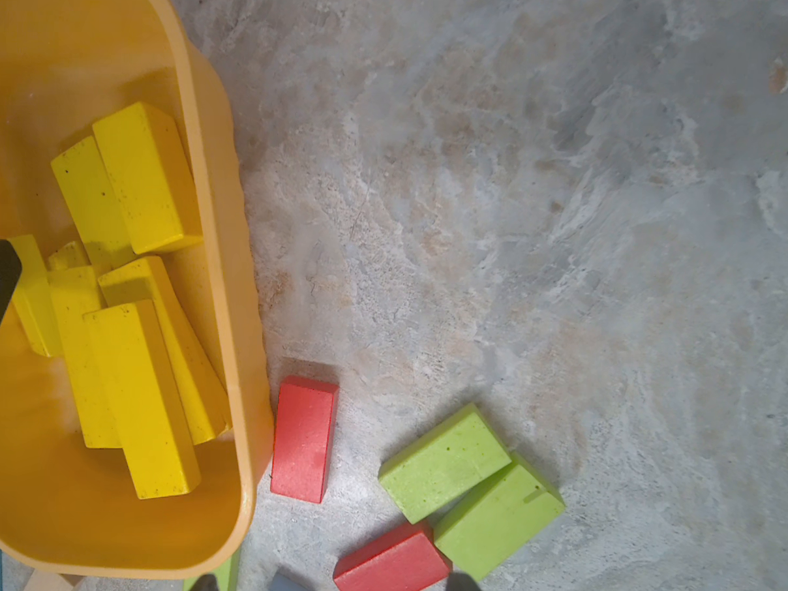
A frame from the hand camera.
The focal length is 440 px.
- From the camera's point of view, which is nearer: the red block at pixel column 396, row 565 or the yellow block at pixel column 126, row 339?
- the yellow block
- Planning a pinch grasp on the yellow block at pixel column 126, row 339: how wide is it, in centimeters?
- 3.2 cm
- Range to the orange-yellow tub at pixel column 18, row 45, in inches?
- 8.1 in
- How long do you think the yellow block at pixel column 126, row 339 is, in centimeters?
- 8.9 cm
